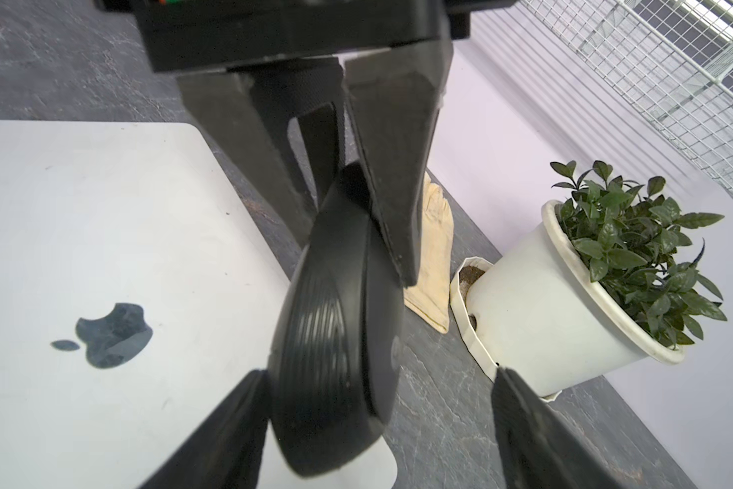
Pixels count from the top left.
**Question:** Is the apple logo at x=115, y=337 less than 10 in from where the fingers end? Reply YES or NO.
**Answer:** YES.

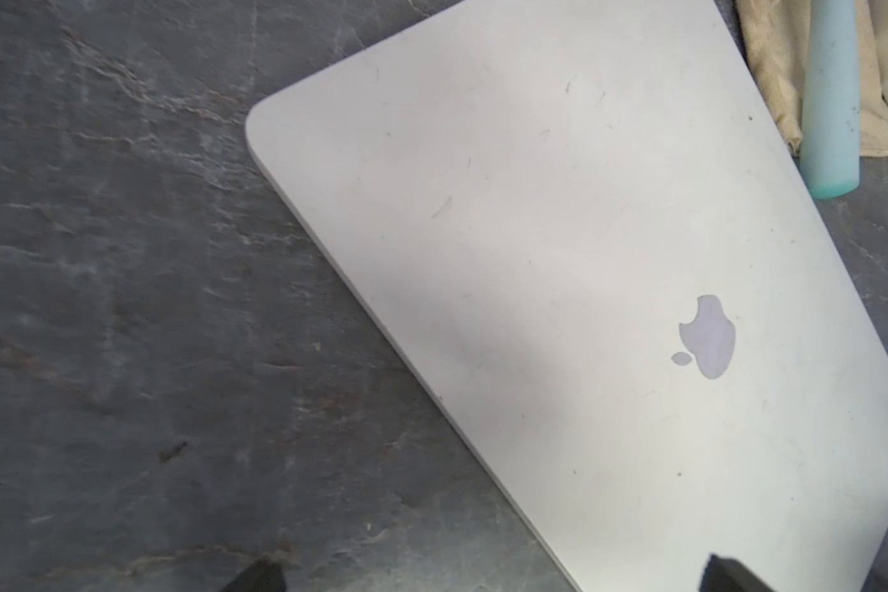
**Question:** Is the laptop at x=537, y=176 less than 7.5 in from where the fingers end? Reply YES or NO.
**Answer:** YES.

